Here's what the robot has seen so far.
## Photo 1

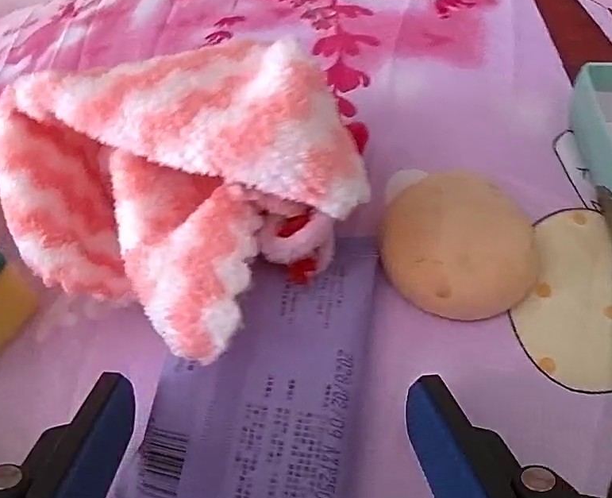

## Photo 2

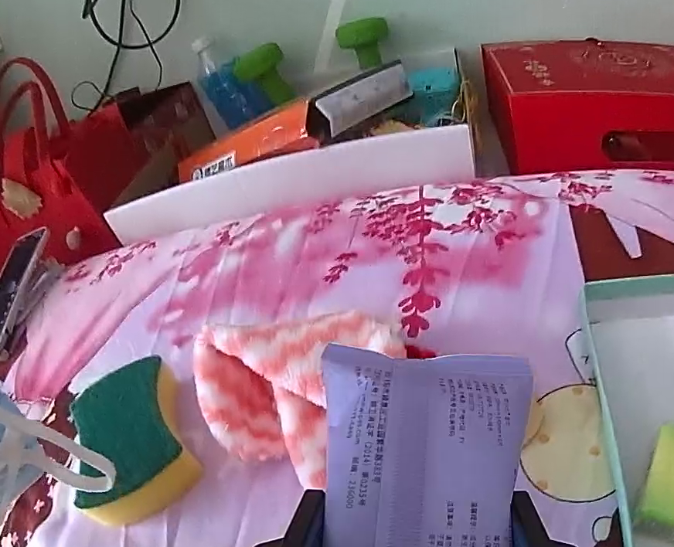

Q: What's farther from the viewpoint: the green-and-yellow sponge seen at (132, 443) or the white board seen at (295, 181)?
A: white board
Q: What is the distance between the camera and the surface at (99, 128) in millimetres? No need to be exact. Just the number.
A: 529
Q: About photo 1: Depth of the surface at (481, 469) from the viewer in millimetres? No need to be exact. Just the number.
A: 77
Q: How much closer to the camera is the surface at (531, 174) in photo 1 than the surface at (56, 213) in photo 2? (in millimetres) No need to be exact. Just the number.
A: 378
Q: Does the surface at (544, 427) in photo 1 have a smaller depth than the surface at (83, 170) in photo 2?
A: yes
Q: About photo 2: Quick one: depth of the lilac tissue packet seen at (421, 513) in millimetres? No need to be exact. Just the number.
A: 96
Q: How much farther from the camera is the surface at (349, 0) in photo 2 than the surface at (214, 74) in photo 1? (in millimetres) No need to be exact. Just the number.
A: 485
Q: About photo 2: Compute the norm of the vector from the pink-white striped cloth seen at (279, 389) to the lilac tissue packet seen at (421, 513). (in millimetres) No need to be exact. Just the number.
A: 133
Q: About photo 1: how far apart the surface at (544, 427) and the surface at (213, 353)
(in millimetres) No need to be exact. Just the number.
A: 93
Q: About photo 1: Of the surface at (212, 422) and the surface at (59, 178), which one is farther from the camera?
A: surface at (59, 178)
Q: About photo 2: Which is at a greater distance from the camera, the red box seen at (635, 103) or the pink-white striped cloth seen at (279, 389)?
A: red box
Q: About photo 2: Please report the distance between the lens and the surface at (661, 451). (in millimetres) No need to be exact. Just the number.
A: 151
